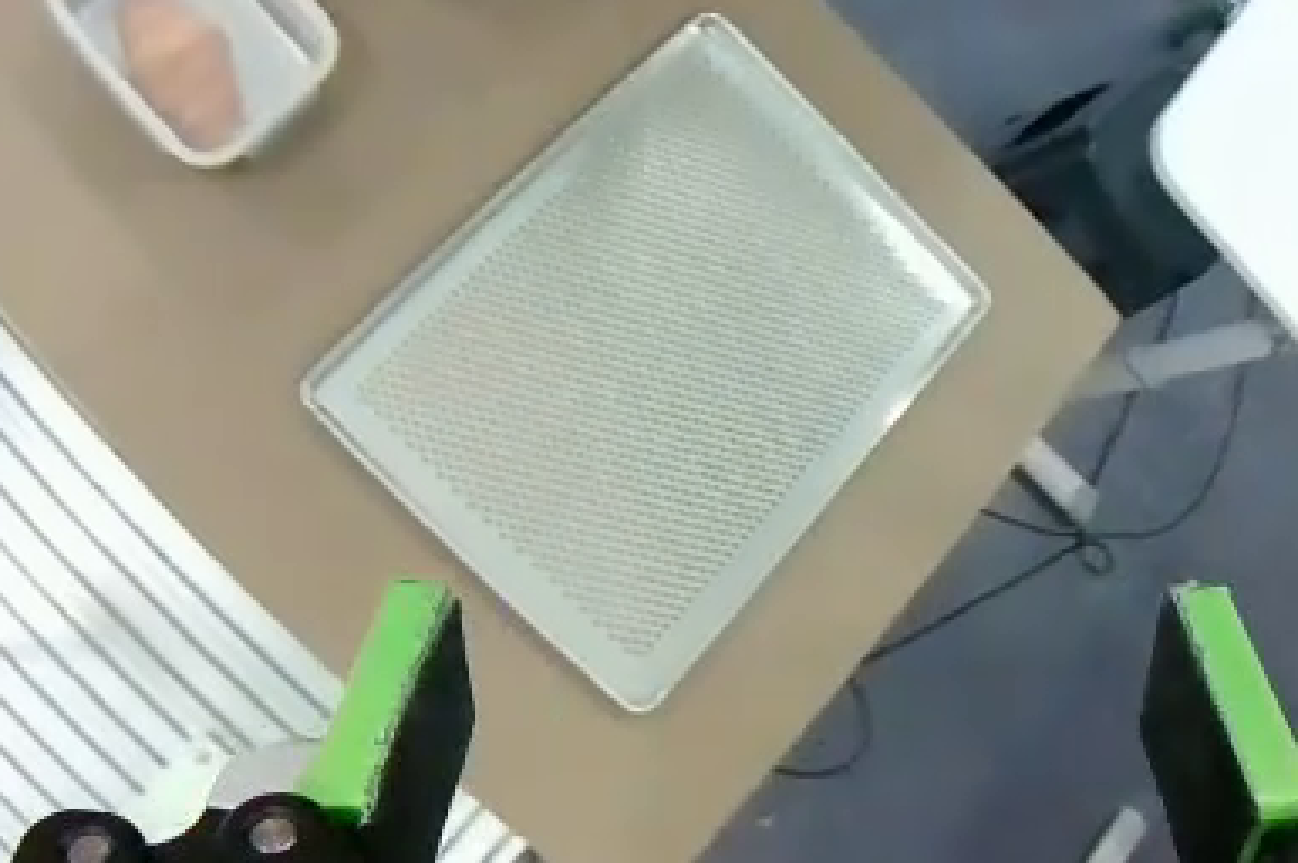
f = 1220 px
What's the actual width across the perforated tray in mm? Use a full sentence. The width across the perforated tray works out to 404 millimeters.
